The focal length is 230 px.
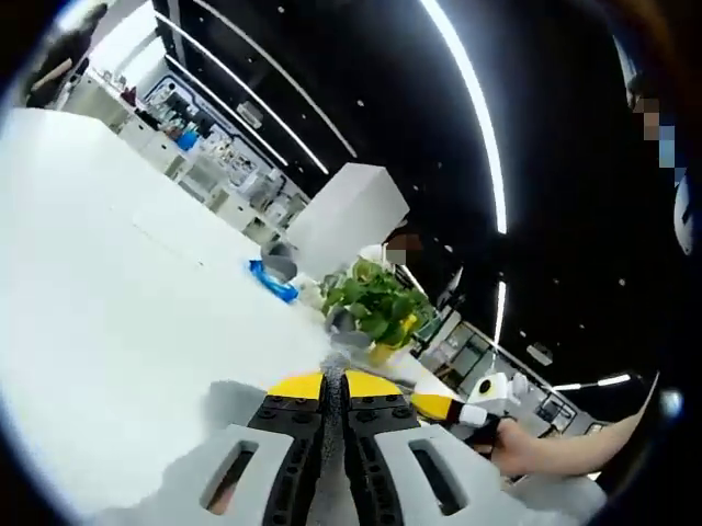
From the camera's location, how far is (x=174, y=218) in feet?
1.556

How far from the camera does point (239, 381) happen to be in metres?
0.230

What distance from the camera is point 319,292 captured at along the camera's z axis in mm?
789

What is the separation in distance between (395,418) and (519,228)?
127.34 inches

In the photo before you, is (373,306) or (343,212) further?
(343,212)

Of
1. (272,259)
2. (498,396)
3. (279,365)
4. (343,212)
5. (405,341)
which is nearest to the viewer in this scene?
(498,396)

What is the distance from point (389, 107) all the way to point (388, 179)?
4.531 ft

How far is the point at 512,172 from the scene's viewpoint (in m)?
1.765

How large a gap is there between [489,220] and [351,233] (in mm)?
2137

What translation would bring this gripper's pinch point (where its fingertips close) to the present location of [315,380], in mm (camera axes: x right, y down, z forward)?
(-9, 1, -29)

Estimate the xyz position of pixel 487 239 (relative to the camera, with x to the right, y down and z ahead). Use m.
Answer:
(2.267, -0.426, 3.096)

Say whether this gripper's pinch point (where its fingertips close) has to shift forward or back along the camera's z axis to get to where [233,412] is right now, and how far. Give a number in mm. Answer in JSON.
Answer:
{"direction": "forward", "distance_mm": 54}

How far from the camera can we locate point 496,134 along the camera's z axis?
54.46 inches

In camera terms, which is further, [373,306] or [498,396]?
[373,306]

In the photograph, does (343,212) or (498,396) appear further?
(343,212)

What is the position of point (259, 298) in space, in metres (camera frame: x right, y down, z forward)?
(-0.196, 0.076, 0.525)

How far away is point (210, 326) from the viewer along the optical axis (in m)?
0.280

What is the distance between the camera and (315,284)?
80.2cm

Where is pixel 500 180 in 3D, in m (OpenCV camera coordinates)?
(1.533, -0.837, 1.747)

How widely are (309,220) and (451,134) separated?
2.580 metres

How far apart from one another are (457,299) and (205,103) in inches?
272.97

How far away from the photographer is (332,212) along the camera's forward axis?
11.784ft

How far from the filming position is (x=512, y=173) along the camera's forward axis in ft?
5.824

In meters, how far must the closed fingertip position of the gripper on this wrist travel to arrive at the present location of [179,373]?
0.170

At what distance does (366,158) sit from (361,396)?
13.783 ft

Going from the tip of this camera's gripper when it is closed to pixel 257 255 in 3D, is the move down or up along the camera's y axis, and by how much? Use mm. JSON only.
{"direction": "up", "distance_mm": 94}

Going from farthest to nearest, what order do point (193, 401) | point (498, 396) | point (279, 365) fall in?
point (279, 365)
point (498, 396)
point (193, 401)
